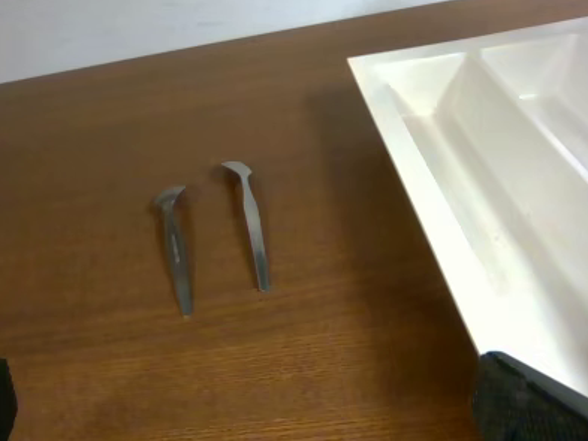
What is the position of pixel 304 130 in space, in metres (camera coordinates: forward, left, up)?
(0.419, -0.008, 0.077)

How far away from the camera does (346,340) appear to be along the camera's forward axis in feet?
0.88

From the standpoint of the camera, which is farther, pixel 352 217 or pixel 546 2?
pixel 546 2

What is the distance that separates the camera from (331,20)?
23.04 inches

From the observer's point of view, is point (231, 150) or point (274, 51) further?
point (274, 51)

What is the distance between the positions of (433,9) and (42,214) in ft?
1.56

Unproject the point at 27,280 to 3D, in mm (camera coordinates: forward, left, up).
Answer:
(321, 185, -42)

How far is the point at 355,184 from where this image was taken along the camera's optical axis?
0.36 m

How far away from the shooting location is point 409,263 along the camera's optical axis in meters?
0.30

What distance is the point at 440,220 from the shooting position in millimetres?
261

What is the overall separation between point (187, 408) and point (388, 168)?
0.22 metres

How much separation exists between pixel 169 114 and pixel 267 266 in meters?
0.23

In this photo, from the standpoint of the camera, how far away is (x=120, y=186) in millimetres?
389

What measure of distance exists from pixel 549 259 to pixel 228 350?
192mm

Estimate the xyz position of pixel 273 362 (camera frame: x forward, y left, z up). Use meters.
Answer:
(0.262, 0.012, -0.076)

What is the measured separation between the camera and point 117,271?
320mm

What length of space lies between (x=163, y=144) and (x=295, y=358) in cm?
24.7

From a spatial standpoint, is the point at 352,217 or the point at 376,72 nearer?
the point at 352,217

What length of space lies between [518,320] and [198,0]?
474mm

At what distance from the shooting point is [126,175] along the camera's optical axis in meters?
0.40

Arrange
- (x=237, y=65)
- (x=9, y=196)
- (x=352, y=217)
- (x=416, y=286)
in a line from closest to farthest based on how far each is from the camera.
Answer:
(x=416, y=286)
(x=352, y=217)
(x=9, y=196)
(x=237, y=65)

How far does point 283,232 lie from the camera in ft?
1.09

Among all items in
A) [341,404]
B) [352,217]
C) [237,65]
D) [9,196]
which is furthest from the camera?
[237,65]
